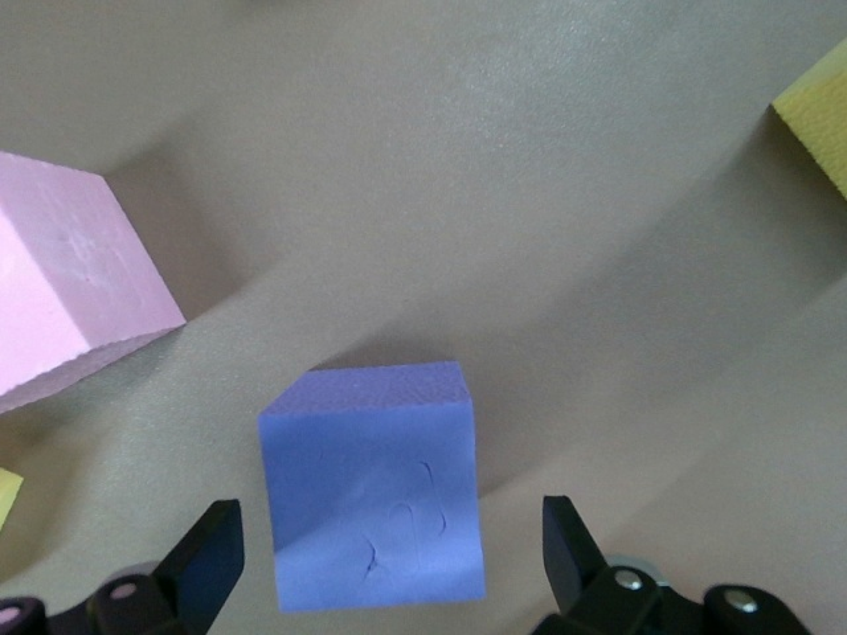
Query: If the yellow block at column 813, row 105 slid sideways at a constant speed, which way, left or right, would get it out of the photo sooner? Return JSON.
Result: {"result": "right"}
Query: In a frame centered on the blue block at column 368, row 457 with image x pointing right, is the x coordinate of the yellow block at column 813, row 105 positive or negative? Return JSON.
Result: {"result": "positive"}
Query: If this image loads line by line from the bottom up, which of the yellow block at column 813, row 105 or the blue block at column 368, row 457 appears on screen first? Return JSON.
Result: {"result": "the blue block"}
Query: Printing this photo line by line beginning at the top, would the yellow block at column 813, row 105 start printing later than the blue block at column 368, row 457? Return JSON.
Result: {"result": "no"}
